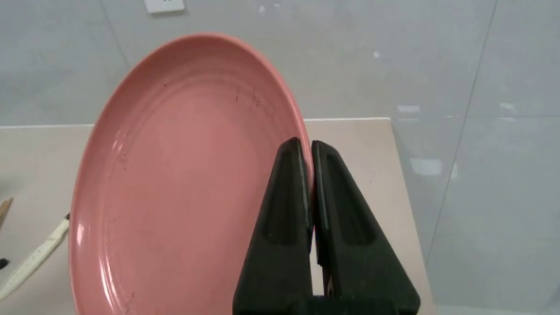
The camera is separated from the spot at 445,276 by 103.1 centimetres.
Measured from the camera, the spot at 517,312 is 107.4 centimetres away.
Depth comparison of the spot at 475,234 and the spot at 167,253: the farther is the spot at 475,234.
The spot at 451,153 appears at a camera distance of 74.6 centimetres.
The spot at 187,237 is at a depth of 17.2 centimetres.
